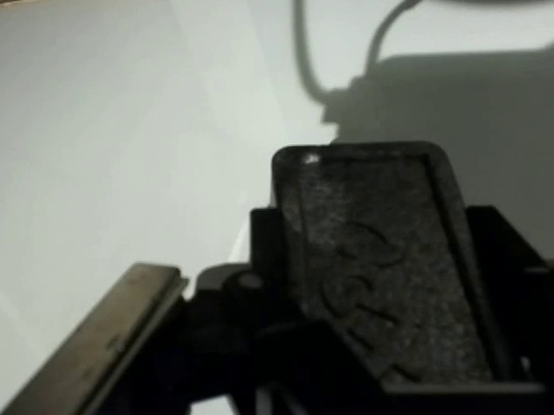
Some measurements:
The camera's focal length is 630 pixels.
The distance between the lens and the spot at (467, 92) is 33.3 centimeters.
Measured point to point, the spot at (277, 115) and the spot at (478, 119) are 11.9 centimeters apart.
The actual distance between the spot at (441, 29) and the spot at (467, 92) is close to 6.4 centimeters.
